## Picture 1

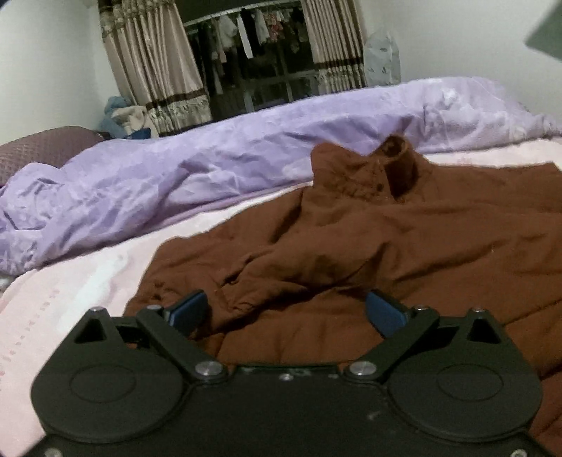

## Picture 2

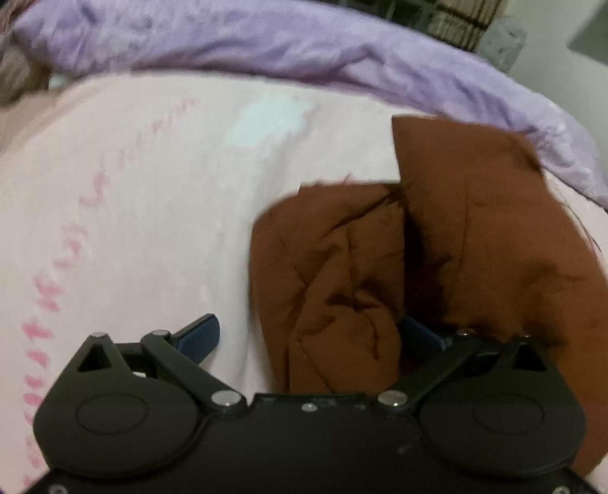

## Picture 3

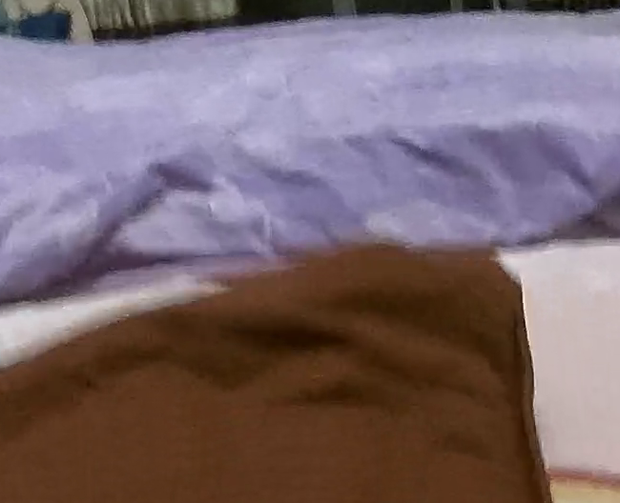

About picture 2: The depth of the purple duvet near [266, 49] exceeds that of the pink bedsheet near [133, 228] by 0.6 ft.
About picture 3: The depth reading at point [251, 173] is 1.8 ft.
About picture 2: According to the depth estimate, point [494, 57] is 5.2 ft from the camera.
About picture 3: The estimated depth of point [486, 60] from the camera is 2.3 ft.
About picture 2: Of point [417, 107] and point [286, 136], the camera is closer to point [286, 136].
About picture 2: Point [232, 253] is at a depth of 0.6 ft.
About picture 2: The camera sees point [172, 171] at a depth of 0.7 ft.
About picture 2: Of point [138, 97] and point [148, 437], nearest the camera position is point [148, 437].
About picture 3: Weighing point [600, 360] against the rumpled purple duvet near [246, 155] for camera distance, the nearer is point [600, 360].
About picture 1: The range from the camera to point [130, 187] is 1.4 ft.
